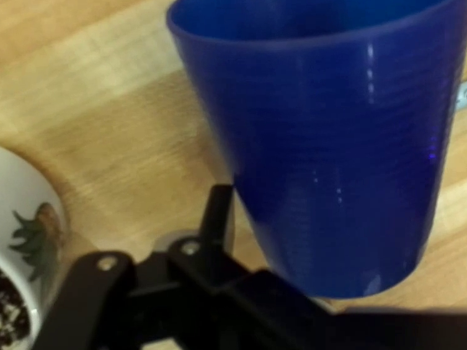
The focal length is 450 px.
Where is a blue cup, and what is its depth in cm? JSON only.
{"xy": [338, 121], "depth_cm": 10.4}
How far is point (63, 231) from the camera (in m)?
0.176
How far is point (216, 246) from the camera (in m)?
0.117
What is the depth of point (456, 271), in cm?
24.7
